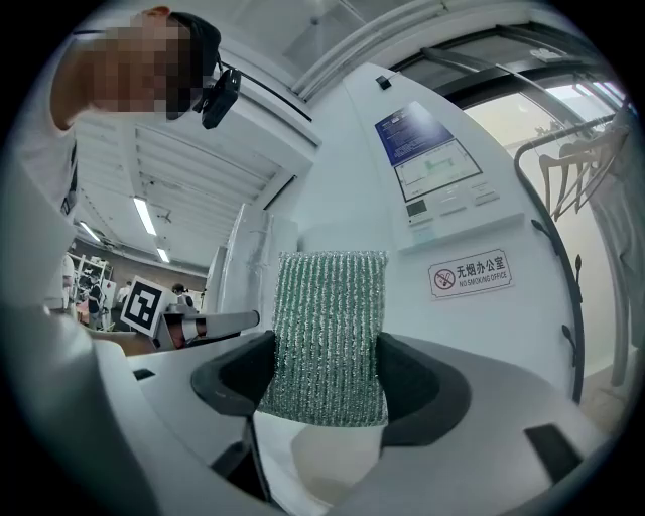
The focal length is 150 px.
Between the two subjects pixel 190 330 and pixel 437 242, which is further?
pixel 437 242

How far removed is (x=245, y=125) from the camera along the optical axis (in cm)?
85.5

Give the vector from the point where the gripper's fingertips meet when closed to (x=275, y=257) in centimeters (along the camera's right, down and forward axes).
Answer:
(-24.7, -5.8, 66.5)

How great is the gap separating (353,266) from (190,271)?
558.6cm

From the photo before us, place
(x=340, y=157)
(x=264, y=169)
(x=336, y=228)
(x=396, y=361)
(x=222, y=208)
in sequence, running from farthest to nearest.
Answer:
(x=222, y=208)
(x=264, y=169)
(x=340, y=157)
(x=336, y=228)
(x=396, y=361)

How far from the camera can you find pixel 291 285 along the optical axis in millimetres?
99

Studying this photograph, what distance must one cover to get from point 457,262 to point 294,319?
0.511 metres

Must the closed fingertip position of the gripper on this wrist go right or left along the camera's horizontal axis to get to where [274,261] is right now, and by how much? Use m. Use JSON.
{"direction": "left", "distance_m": 0.250}

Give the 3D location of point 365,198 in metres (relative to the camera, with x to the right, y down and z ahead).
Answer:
(0.202, -0.298, 0.707)

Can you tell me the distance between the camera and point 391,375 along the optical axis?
0.062 m

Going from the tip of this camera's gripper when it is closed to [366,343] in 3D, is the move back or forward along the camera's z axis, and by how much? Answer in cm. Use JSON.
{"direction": "back", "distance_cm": 2.6}

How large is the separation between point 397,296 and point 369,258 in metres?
0.471

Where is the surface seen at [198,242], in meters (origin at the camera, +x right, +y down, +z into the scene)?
(-2.820, -0.359, 2.820)

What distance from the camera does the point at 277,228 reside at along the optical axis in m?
0.831

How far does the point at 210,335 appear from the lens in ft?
0.485

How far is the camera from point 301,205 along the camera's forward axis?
1.157m

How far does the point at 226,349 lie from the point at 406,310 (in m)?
0.524

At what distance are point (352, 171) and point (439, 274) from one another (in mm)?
730

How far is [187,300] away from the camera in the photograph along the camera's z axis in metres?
0.188

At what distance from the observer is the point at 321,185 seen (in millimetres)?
1018

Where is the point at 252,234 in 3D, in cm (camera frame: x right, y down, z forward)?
(-36.4, -12.2, 72.4)

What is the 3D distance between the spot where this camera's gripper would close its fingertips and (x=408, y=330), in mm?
459

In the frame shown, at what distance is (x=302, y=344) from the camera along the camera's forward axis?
0.085m

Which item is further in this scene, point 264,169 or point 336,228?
point 264,169

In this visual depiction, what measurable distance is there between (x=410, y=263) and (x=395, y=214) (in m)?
0.192

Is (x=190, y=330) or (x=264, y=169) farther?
(x=264, y=169)

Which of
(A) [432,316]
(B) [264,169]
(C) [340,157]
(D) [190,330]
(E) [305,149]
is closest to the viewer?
(D) [190,330]
